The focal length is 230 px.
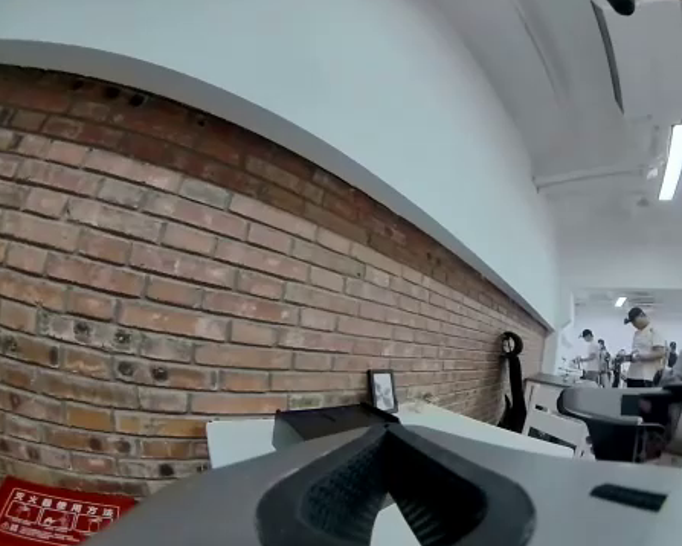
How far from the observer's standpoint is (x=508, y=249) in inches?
46.67

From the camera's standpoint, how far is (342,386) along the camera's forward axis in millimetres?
648

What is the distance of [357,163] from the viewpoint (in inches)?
22.72

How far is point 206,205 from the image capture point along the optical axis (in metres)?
0.509

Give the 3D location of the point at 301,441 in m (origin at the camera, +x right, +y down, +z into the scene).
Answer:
(-0.076, 0.276, 0.325)

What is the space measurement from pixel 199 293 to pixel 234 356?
6.38 inches

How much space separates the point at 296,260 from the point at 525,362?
253.3cm

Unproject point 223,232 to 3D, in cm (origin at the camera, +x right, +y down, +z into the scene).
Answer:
(-27.4, -9.8, 52.6)

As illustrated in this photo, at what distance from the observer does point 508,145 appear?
142.5cm

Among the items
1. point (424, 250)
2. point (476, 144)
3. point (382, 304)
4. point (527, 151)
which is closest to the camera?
point (382, 304)

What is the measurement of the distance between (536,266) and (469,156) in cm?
138.8

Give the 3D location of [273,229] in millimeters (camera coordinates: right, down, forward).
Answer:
(-172, -112, 593)

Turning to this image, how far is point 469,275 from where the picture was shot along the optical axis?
1123mm

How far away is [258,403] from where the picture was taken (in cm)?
51.4

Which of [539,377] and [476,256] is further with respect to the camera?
[539,377]

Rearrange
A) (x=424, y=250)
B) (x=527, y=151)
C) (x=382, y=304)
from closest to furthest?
1. (x=382, y=304)
2. (x=424, y=250)
3. (x=527, y=151)

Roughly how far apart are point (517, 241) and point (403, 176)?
3.971 feet

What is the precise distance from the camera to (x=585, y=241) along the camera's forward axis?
7.623ft

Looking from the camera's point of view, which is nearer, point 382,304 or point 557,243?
point 382,304

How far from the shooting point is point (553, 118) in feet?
4.683

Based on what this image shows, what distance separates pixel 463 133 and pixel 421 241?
1.999 feet

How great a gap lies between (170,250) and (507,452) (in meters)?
0.603

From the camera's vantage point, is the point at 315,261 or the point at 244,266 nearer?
the point at 244,266
